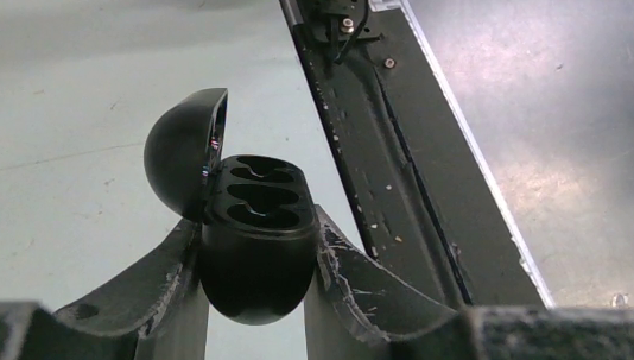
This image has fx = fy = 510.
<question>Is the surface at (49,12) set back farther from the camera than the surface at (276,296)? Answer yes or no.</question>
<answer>yes</answer>
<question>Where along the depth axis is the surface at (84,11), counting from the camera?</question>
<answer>17.8 in</answer>
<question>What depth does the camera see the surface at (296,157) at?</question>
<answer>16.9 in</answer>
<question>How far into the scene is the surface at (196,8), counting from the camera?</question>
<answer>18.9 in</answer>
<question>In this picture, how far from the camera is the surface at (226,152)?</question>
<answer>16.5 in</answer>
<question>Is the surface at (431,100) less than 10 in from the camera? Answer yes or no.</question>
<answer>no</answer>
